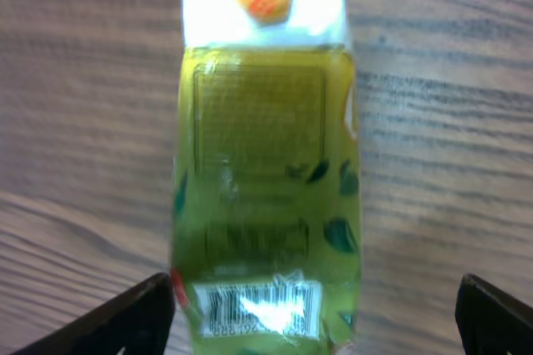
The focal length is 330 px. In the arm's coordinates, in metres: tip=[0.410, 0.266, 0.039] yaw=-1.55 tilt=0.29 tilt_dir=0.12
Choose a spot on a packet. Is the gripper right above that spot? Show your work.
Packet: at (267, 250)
Spot straight below the gripper: (313, 291)
Offset right in the image ≈ -0.011 m
Offset up in the image ≈ 0.016 m
Image right, in the arm's axes = (cos(yaw), sin(yaw)) = (cos(-1.55), sin(-1.55)) = (0.021, -1.000)
Image up, in the arm's axes = (-sin(yaw), cos(yaw)) = (1.000, 0.021)
Move = offset right × image right + offset up × image up = -0.011 × (0.021, -1.000) + 0.016 × (1.000, 0.021) = (0.016, 0.011) m
Goal = tip + move = (0.410, 0.266) + (0.016, 0.011) = (0.426, 0.277) m
Distance to move = √(0.016² + 0.011²) = 0.019 m
Lined up (within 0.02 m)? 0.019 < 0.02, so yes
